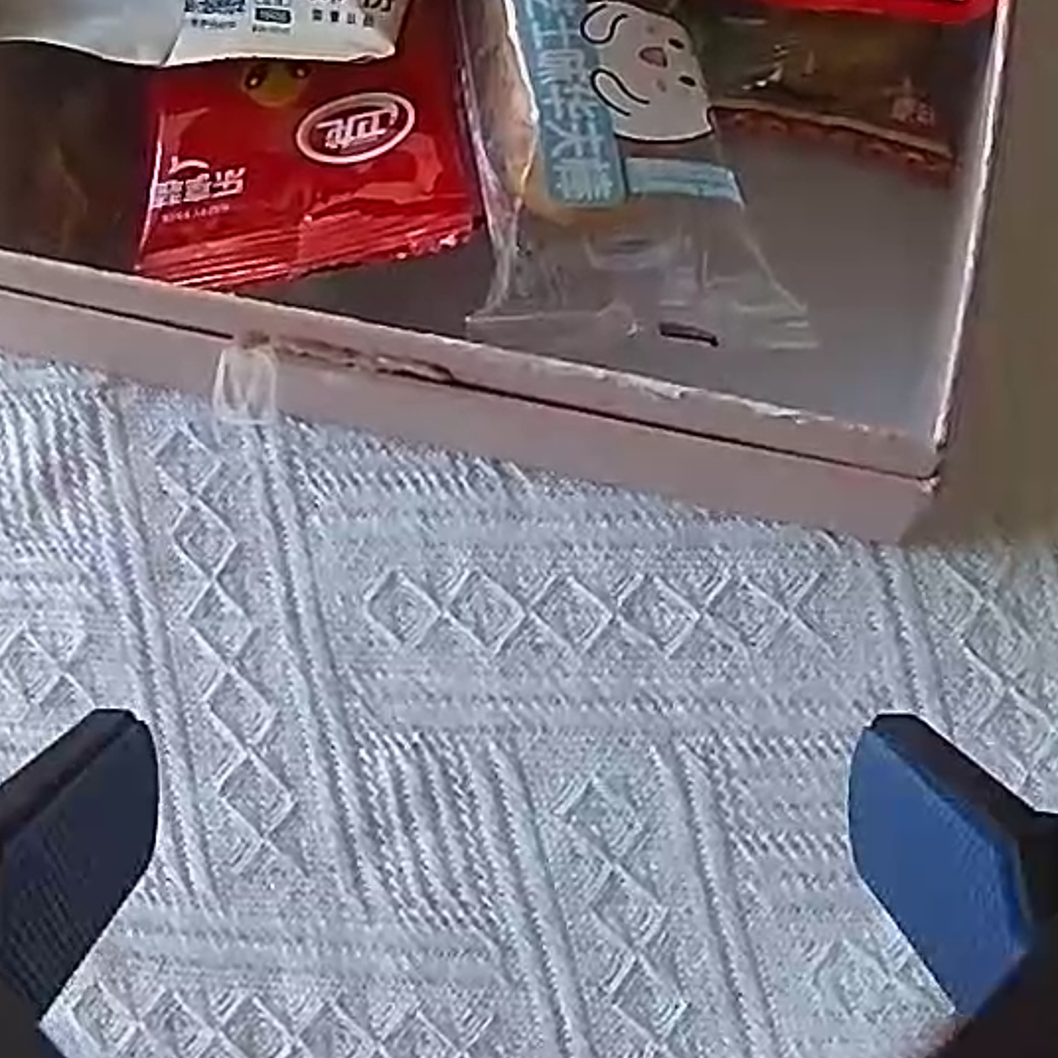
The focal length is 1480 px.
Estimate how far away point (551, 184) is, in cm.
22.9
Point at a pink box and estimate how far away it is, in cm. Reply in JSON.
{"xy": [828, 435], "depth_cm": 21.8}
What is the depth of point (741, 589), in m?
0.279
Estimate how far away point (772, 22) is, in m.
0.271
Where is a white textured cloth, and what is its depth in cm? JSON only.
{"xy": [498, 863], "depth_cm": 27.1}
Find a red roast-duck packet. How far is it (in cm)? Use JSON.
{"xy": [279, 166], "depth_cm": 26.7}
